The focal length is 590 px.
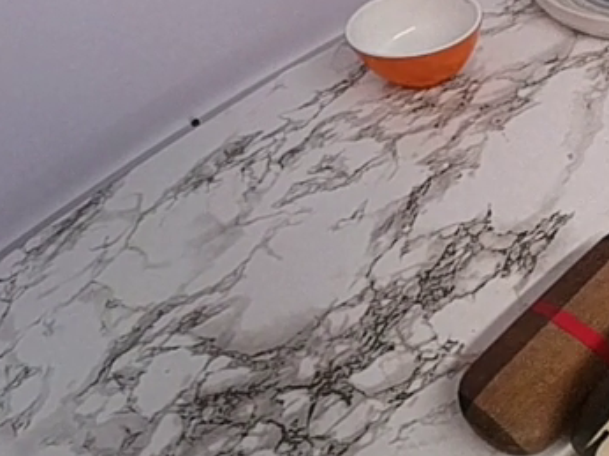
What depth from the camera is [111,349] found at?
1.356 ft

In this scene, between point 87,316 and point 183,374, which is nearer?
point 183,374

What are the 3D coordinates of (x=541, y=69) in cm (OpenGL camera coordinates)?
(20.7, 13.8, -48.1)

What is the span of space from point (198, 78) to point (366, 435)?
403 millimetres

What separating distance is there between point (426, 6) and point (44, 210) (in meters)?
0.420

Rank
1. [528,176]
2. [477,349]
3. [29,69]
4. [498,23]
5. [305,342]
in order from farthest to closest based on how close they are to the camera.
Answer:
[498,23] → [29,69] → [528,176] → [305,342] → [477,349]

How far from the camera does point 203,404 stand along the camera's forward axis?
1.181 feet

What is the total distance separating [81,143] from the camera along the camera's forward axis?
55.9cm

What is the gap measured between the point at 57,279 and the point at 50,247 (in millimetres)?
48

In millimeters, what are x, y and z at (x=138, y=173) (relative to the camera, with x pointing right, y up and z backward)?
(-158, 53, -552)

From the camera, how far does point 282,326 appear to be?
38.4 cm

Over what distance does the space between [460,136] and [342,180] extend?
0.326 feet

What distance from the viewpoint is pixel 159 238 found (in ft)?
1.569

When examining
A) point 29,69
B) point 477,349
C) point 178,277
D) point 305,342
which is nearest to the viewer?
point 477,349

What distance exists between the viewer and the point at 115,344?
16.37 inches

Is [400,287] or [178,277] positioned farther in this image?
[178,277]

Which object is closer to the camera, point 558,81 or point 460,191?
point 460,191

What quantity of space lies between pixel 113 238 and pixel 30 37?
20.0cm

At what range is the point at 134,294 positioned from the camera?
1.458 feet

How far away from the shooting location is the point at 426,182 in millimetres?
431

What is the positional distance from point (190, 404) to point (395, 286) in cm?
15.1

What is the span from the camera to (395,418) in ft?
1.047

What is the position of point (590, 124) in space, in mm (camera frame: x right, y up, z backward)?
(222, 82, -423)
